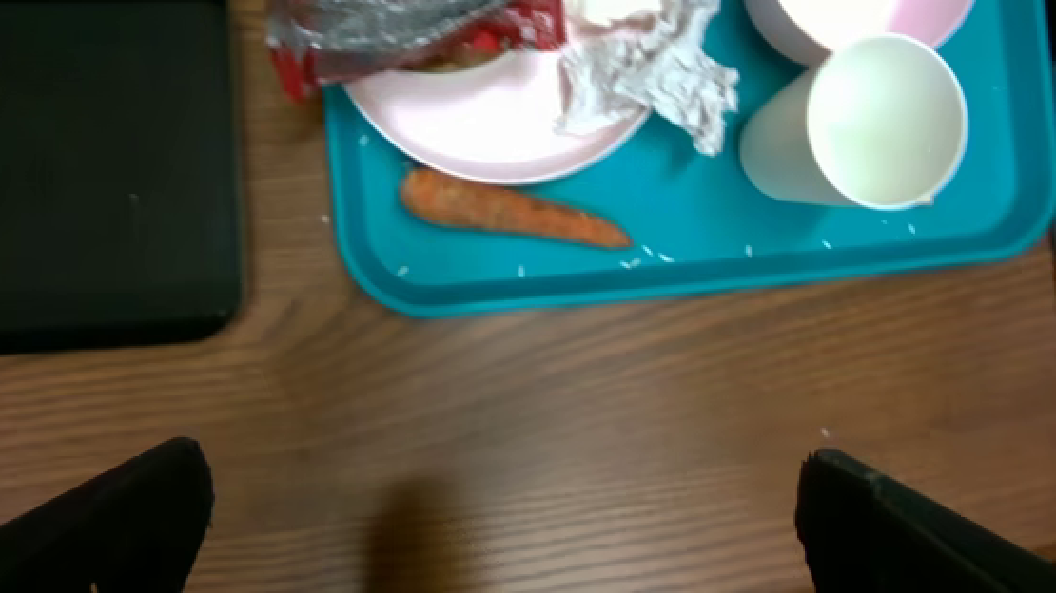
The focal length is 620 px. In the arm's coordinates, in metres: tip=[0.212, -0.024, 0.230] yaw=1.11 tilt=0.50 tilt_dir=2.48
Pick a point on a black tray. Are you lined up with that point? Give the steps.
Black tray: pixel (59, 135)
Spot straight below the gripper: (455, 330)
Offset right in the picture ~ -0.201 m
Offset up in the picture ~ 0.098 m
Picture right, in the arm's axes = (cos(yaw), sin(yaw)) = (cos(1.11), sin(1.11)) = (0.445, 0.896)
Picture up, in the arm's axes = (-sin(yaw), cos(yaw)) = (-0.896, 0.445)
Move = offset right * picture right + offset up * picture up = -0.201 * (0.445, 0.896) + 0.098 * (-0.896, 0.445) = (-0.177, -0.136) m
Target = tip + move = (0.212, -0.024) + (-0.177, -0.136) = (0.035, -0.160) m
Length of the move = sqrt((-0.177)**2 + (-0.136)**2) = 0.223 m
Lined up (within 0.02 m)? 0.223 >= 0.02, so no
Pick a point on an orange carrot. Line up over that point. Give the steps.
Orange carrot: pixel (514, 211)
Spot straight below the gripper: (455, 330)
Offset right in the picture ~ 0.028 m
Offset up in the picture ~ 0.062 m
Picture right, in the arm's axes = (cos(yaw), sin(yaw)) = (cos(1.11), sin(1.11)) = (0.445, 0.896)
Picture up, in the arm's axes = (-sin(yaw), cos(yaw)) = (-0.896, 0.445)
Move = offset right * picture right + offset up * picture up = 0.028 * (0.445, 0.896) + 0.062 * (-0.896, 0.445) = (-0.043, 0.053) m
Target = tip + move = (0.212, -0.024) + (-0.043, 0.053) = (0.169, 0.029) m
Length of the move = sqrt((-0.043)**2 + 0.053**2) = 0.068 m
Lined up before the move (within 0.02 m)? 0.068 >= 0.02, so no
